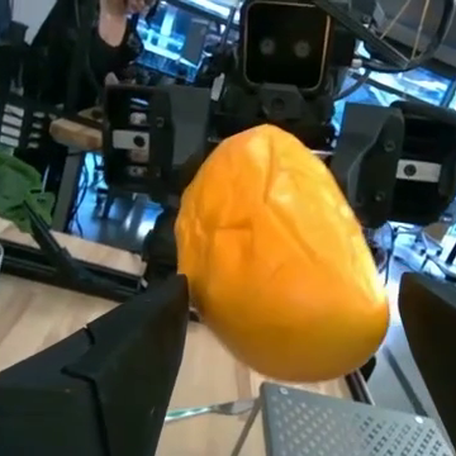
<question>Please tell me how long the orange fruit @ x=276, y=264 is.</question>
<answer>68 mm</answer>
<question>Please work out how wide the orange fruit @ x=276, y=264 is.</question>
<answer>46 mm</answer>
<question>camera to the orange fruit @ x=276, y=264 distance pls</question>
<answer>91 mm</answer>
